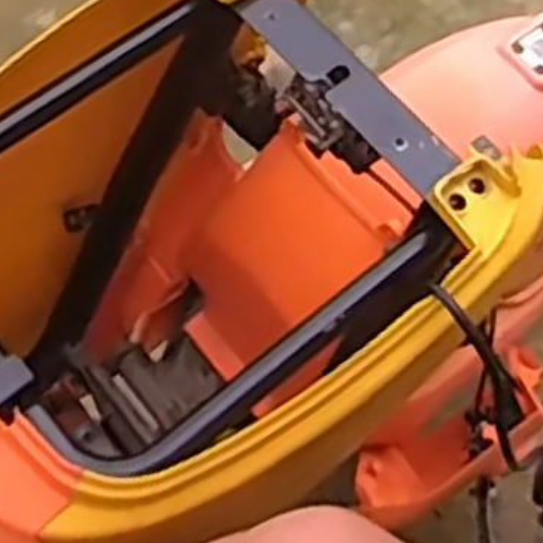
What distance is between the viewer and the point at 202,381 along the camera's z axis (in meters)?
0.91

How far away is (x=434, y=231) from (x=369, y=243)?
135mm

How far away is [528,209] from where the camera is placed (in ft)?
1.94

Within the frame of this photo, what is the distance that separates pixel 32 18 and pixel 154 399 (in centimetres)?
76.1

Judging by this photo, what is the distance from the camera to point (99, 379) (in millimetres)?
902

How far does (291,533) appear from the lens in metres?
0.48

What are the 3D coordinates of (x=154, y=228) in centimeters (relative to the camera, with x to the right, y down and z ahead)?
(-9.5, -3.5, 91.4)

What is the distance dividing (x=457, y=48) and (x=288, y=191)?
208 millimetres

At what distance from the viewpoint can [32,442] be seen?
554 mm

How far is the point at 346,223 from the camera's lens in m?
0.76

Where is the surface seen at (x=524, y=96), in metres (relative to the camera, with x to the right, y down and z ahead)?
(0.198, -0.136, 0.850)

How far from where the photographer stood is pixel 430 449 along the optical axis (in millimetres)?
994

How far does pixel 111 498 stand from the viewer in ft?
1.82

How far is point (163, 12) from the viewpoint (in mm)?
660

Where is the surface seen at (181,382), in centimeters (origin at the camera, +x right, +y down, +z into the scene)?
(-7.2, 8.8, 91.1)
